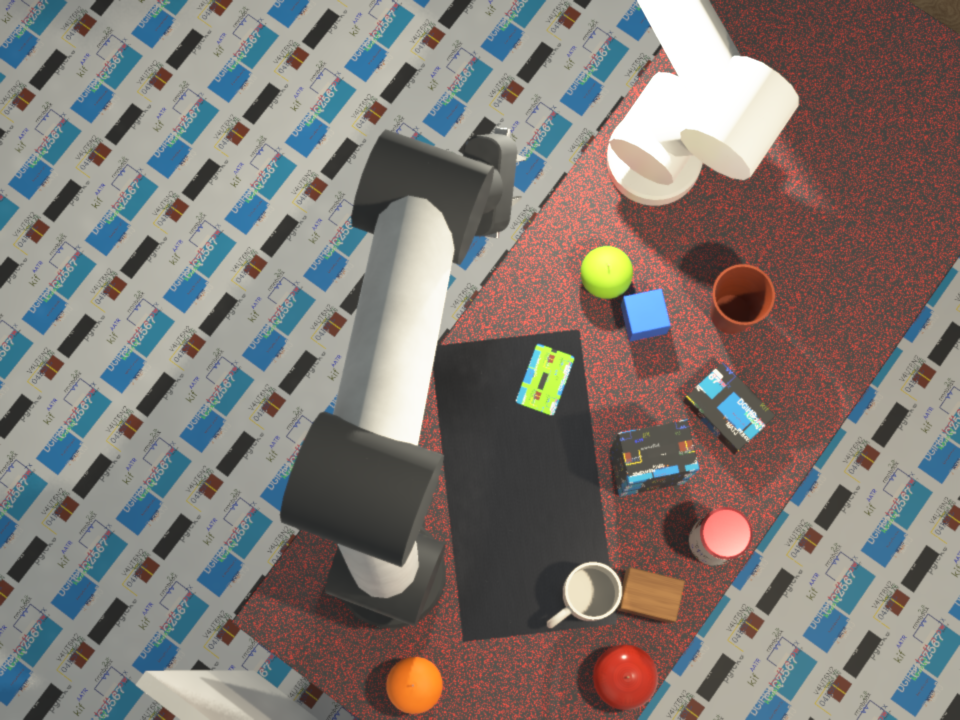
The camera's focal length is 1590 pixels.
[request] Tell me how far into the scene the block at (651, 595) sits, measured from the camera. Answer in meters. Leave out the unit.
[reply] 2.03
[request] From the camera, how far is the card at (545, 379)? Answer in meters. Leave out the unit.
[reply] 2.15
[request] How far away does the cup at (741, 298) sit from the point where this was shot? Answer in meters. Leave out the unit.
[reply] 2.17
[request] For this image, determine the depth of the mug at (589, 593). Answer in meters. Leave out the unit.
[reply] 2.09
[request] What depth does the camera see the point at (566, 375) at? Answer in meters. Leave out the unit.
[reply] 2.15
